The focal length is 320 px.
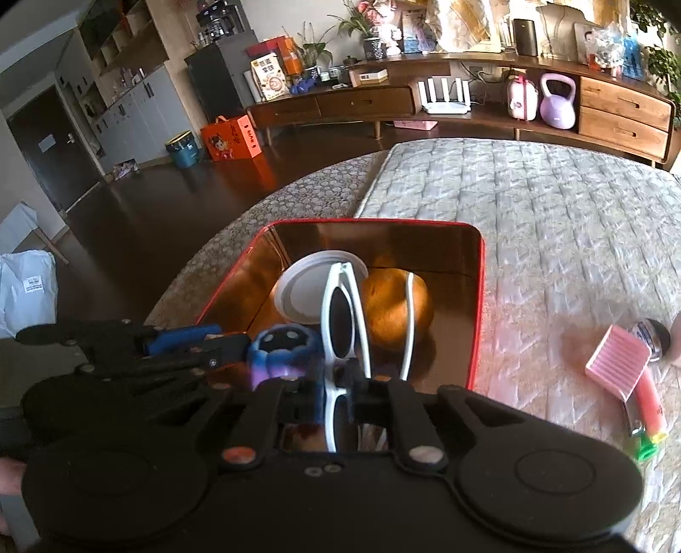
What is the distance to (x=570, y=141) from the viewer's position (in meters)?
1.107

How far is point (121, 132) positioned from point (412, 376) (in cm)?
423.4

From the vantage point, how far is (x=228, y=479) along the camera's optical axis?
0.158 feet

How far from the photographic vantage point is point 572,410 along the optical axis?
15.4 cm

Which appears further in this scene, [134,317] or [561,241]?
[134,317]

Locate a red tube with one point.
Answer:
(651, 404)

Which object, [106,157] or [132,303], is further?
[106,157]

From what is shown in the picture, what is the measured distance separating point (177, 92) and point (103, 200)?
6.242ft

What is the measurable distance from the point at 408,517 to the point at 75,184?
568.0 centimetres

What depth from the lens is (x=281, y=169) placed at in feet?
5.742

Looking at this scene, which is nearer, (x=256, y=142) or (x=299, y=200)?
(x=299, y=200)

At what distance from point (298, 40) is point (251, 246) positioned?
7.089ft

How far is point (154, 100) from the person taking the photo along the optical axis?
2.211m

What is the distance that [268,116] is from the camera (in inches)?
73.61

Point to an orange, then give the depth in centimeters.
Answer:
(398, 309), 18.7 centimeters

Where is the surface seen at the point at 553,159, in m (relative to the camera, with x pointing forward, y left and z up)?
(0.344, -0.314, 0.187)

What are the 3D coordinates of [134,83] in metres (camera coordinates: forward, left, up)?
(2.352, 2.147, 2.222)

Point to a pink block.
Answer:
(617,368)

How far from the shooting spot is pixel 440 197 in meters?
0.342

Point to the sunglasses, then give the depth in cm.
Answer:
[341, 315], 13.8 cm

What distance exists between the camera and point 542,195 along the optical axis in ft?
0.991
